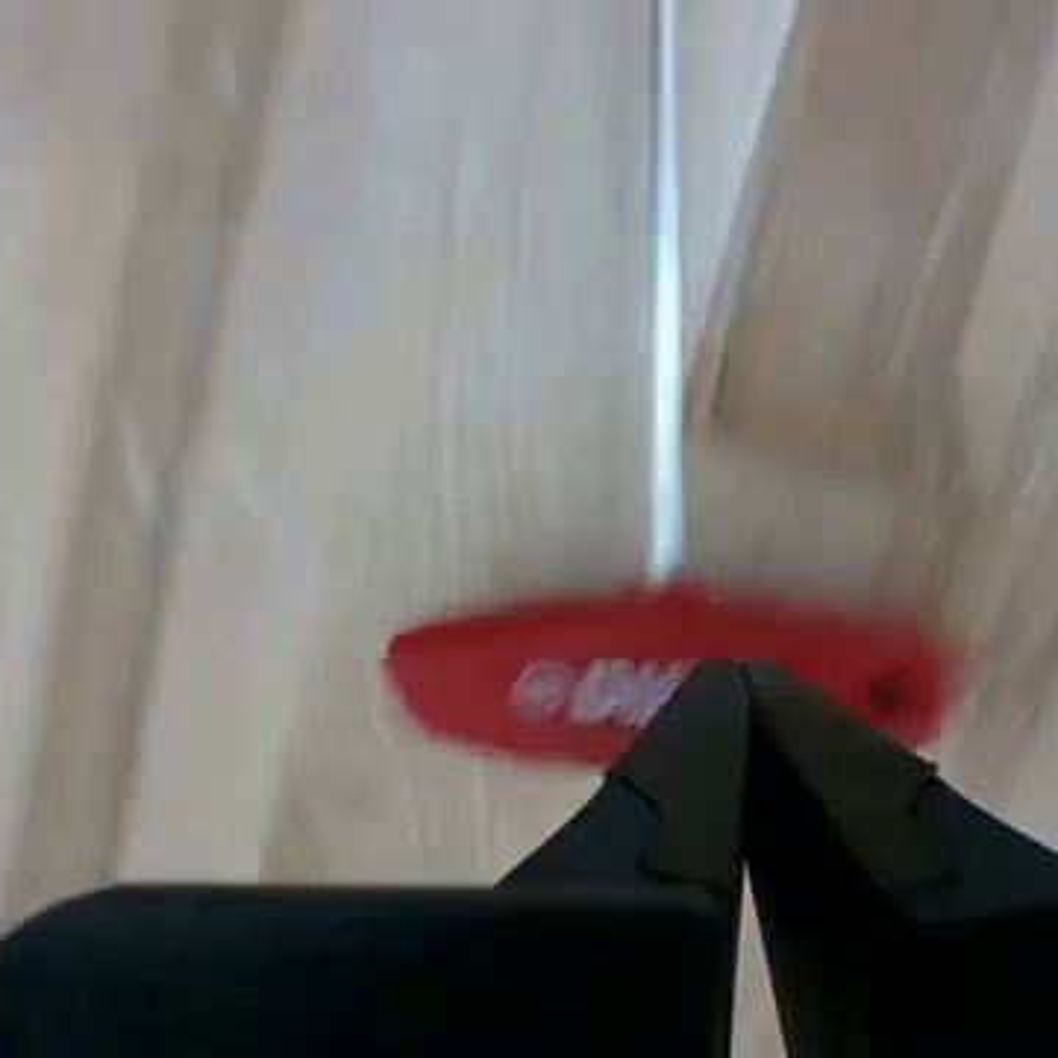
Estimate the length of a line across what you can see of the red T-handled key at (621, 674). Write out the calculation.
True size ≈ 7.2 cm
Edges: (399, 687), (954, 656)
Apparent size = √((954 − 399)² + (687 − 656)²) = 556 px
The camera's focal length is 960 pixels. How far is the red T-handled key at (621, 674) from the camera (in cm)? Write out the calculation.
Distance from the camera = focal length × true size ÷ apparent size = 960 × 7.2 ÷ 556 = 12.4 cm
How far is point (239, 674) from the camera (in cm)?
13.9
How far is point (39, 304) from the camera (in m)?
0.135
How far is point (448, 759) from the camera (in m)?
0.137
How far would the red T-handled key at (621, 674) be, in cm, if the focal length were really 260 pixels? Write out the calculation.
Distance from the camera = focal length × true size ÷ apparent size = 260 × 7.2 ÷ 556 = 3.4 cm
